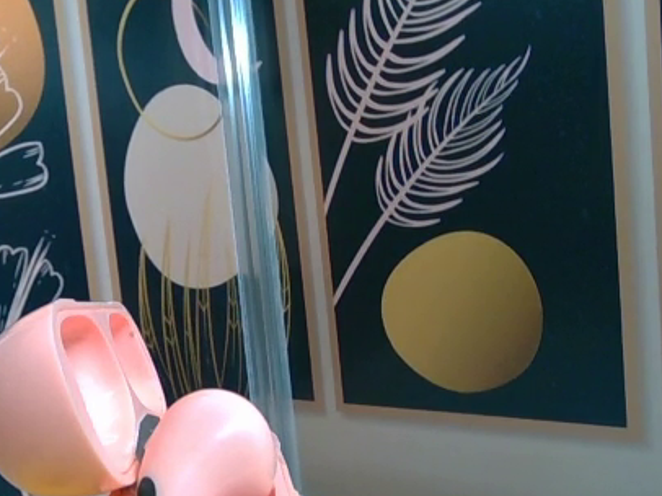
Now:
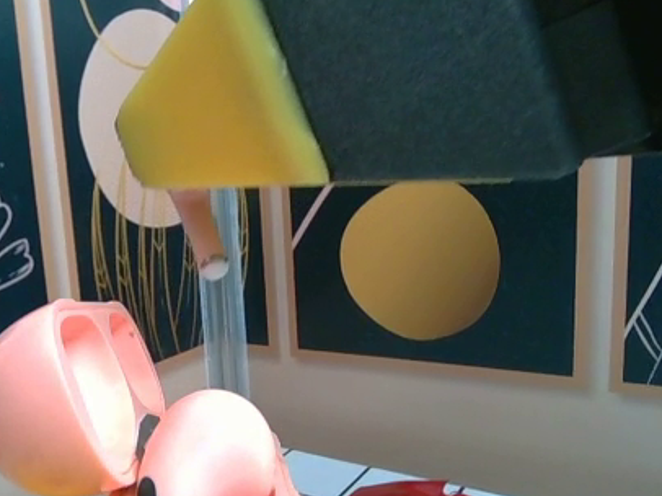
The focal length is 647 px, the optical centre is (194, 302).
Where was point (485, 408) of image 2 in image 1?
[537, 461]
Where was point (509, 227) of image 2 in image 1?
[550, 278]
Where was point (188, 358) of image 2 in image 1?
hidden
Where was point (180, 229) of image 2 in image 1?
[223, 288]
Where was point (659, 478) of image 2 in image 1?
out of view
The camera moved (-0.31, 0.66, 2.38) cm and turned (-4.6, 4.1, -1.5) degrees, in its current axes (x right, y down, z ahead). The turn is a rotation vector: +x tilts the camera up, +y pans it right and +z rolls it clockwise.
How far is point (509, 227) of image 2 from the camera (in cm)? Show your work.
Match in image 1: (550, 278)
Lens distortion: small
With the camera's turn undone = (550, 278) rotated by (4.6, -4.1, 1.5) degrees = (495, 236)
Shift in x = 495 - 509 = -14 px
Pixels from centre = 495 - 194 = 301 px
Depth = (focal length · move right - pixels from centre · move ahead) / shift = (647 · (-0.31) - 301 · 2.38) / (-14) = (-200.57 - 716.38) / (-14) = -916.95 / (-14) = 65.5 cm
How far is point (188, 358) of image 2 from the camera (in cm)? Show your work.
Match in image 1: hidden, so can't triangulate
Depth ≈ 83.8 cm
